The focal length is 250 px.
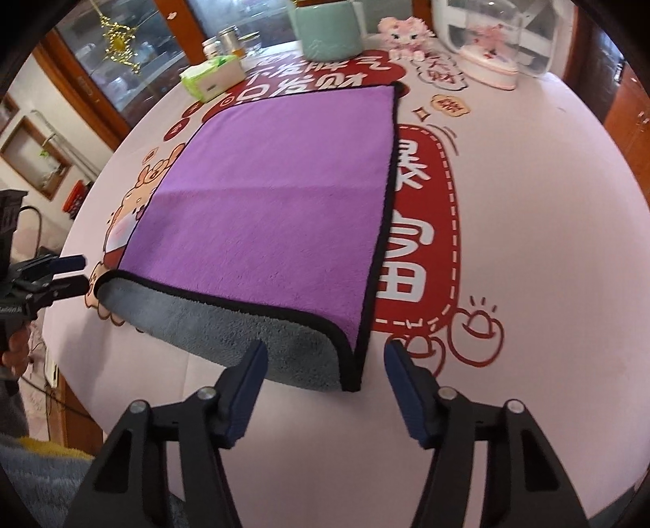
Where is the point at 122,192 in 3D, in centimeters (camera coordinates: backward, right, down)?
(-30.0, -35.1, -14.9)

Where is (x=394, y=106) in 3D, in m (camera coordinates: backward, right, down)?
(-0.224, 0.078, -0.196)

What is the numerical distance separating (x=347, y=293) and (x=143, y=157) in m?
0.453

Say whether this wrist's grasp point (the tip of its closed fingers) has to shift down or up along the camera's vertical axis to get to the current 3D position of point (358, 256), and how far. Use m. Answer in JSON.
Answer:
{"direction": "up", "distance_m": 0.052}

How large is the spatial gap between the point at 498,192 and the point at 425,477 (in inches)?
8.98

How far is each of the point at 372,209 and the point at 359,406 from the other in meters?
0.139

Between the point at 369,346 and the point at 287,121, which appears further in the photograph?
the point at 287,121

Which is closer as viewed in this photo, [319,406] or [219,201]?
[319,406]

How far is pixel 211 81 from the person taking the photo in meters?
0.312

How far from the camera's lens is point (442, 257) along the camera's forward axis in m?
0.161

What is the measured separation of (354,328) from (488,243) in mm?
120

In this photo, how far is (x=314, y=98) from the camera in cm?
25.6

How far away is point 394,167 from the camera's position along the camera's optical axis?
194mm

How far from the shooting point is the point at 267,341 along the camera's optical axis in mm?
149

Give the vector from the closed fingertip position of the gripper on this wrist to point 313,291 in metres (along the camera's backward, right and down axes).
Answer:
(-0.037, -0.009, -0.028)

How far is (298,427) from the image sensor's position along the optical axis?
14.0 cm

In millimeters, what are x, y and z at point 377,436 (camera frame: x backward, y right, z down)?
(-129, 32, 97)

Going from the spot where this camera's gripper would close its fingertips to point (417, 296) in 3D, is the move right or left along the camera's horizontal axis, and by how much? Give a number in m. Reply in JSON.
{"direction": "right", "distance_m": 0.059}

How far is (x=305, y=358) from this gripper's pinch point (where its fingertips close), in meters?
0.018

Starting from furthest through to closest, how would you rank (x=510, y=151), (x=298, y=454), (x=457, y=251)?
1. (x=510, y=151)
2. (x=457, y=251)
3. (x=298, y=454)

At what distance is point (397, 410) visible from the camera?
0.437ft

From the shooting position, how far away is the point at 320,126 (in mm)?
229

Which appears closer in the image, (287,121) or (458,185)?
(458,185)

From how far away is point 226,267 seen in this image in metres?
0.187

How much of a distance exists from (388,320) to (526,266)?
12.0cm

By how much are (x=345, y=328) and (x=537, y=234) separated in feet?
0.589

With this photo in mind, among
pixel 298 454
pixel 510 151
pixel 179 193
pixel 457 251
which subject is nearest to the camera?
pixel 298 454
